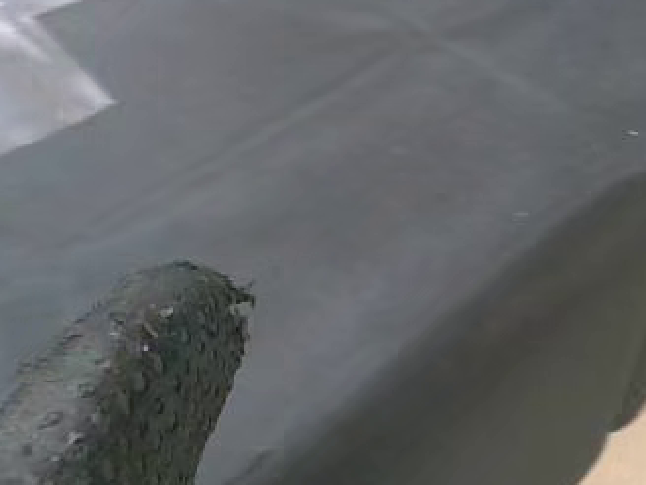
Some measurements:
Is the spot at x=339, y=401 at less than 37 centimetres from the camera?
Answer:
yes
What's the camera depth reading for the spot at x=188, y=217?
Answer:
22.1 centimetres
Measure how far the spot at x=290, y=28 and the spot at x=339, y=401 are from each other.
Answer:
14.0 centimetres
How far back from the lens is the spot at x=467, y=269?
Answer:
21.1 centimetres
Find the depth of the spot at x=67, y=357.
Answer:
7.4 centimetres
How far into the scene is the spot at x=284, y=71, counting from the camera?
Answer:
25.9 centimetres
